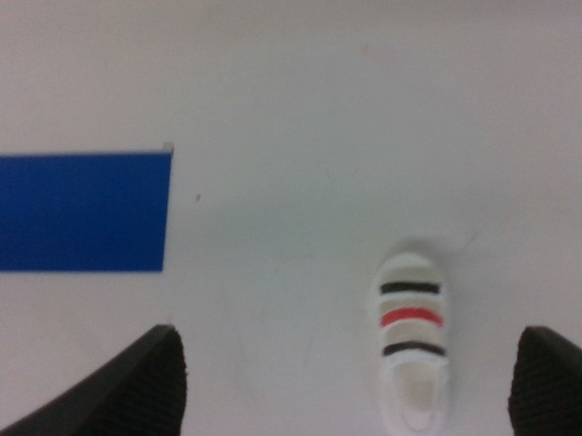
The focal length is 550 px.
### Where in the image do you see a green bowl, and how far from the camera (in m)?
Not in this picture

